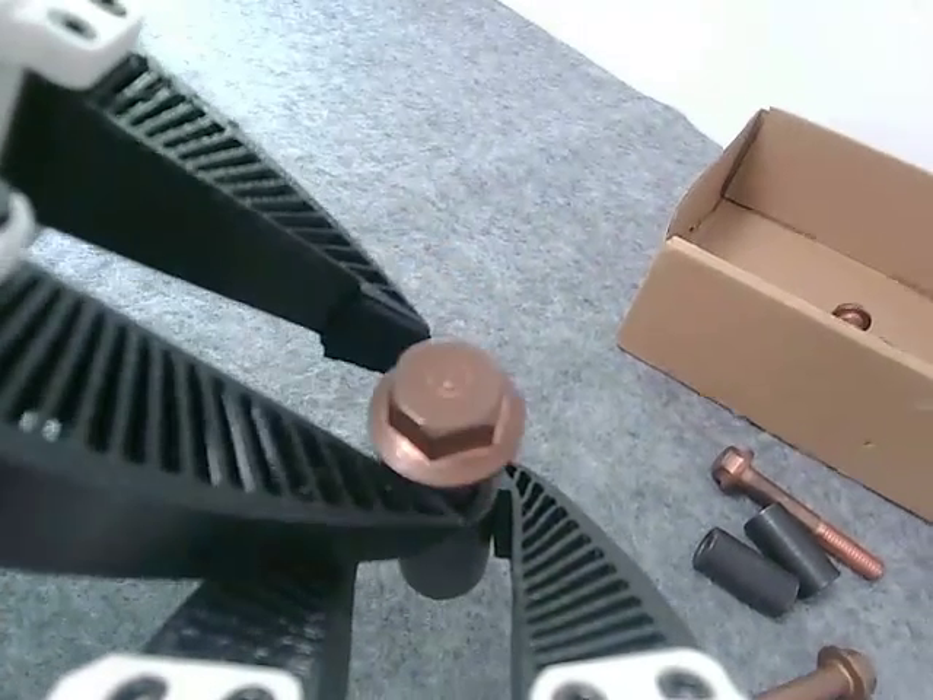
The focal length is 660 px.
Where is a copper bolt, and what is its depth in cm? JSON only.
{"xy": [734, 473], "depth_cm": 27.3}
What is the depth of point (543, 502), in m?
0.112
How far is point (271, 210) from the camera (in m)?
0.112
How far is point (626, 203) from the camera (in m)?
0.420
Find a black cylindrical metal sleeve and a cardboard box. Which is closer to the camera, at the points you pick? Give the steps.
Black cylindrical metal sleeve: pixel (723, 560), depth ≈ 24.4 cm
Cardboard box: pixel (805, 222), depth ≈ 42.6 cm
Compare the depths: 24.4 < 42.6
Answer: black cylindrical metal sleeve
